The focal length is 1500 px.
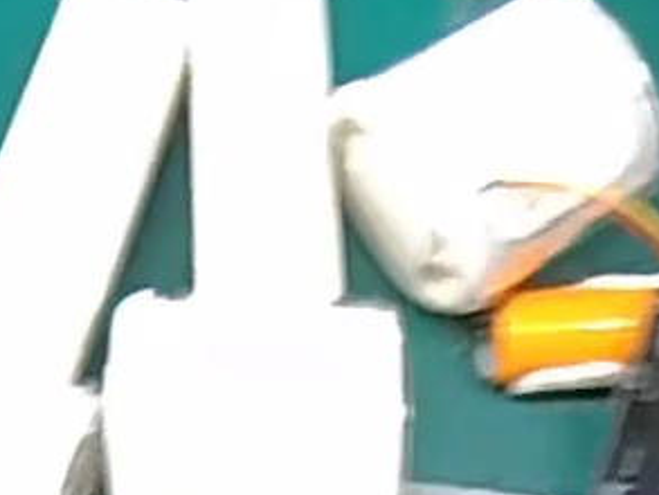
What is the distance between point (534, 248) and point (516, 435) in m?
0.05

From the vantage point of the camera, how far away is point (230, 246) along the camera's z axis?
33.9cm

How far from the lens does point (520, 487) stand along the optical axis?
35.4cm

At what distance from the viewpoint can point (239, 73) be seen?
35.8cm

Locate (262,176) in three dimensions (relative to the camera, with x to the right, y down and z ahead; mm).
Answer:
(-16, -16, 348)

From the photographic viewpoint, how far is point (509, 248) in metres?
0.33

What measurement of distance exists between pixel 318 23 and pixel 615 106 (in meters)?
0.08

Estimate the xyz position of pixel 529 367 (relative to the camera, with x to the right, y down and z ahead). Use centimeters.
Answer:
(4.6, 2.8, 34.7)

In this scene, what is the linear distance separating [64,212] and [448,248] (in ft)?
0.29

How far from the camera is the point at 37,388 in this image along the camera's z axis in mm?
321

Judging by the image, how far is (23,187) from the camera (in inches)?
13.41

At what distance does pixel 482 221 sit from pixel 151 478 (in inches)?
3.53

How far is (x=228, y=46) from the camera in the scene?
0.36 m

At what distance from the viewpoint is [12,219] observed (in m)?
0.34

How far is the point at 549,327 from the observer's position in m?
0.35

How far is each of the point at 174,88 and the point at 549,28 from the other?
88mm

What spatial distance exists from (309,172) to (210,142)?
2.4 centimetres

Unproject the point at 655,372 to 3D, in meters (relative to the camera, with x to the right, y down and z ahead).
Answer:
(0.075, 0.029, 0.342)
